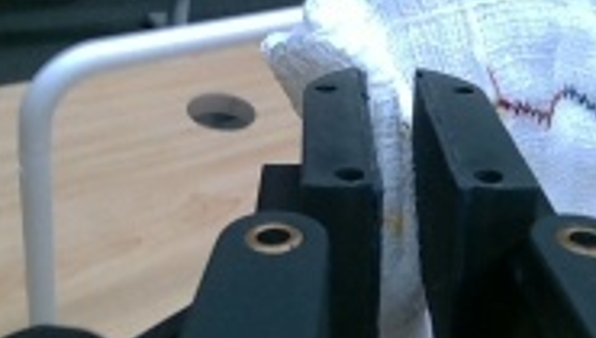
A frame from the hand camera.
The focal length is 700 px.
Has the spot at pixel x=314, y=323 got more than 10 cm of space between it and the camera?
No.
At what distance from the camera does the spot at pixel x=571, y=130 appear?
About 14 cm.
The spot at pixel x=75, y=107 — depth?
About 48 cm.
